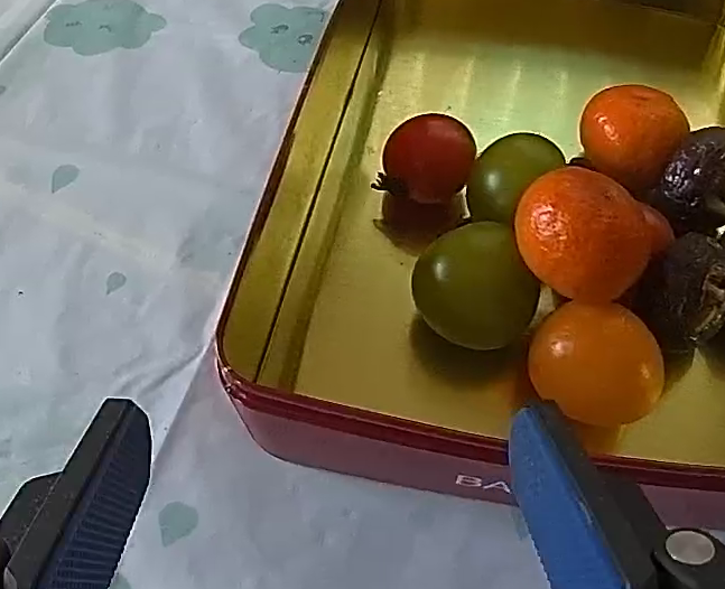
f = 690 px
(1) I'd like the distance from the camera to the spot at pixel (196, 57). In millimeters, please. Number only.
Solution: 285
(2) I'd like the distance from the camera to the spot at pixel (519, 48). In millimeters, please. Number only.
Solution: 278
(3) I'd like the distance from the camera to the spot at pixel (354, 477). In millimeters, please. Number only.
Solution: 193
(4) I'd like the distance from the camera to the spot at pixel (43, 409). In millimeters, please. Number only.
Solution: 205
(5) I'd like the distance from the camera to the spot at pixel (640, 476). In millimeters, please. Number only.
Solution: 144
